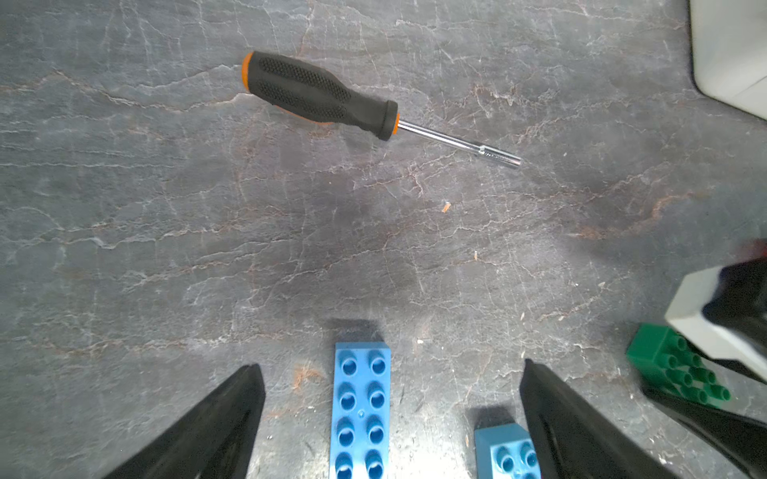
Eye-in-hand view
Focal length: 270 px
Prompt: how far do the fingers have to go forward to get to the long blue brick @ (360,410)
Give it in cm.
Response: Something like 2.7 cm.

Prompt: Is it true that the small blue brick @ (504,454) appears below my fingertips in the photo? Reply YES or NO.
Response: YES.

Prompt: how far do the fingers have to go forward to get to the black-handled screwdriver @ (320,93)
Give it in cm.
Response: Something like 11.5 cm.

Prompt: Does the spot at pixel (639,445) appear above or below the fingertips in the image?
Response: In the image, the spot at pixel (639,445) is below the fingertips.

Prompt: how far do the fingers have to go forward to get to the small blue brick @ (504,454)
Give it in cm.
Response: Something like 2.2 cm.

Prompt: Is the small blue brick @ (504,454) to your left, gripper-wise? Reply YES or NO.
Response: NO

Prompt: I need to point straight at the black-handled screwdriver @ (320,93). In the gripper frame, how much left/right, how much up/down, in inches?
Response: It's 1.6 in left and 3.4 in up in the gripper's frame.

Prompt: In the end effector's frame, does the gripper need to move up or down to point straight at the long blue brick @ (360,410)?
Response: To aim directly at the long blue brick @ (360,410), the end effector must shift, in its own frame, down.

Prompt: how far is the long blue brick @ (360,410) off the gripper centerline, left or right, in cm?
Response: Maybe 1.4 cm left.

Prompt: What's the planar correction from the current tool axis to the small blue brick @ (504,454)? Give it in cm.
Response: In the end effector's frame, pointing the fingers straight at the small blue brick @ (504,454) calls for a shift of 6.8 cm right and 8.9 cm down.

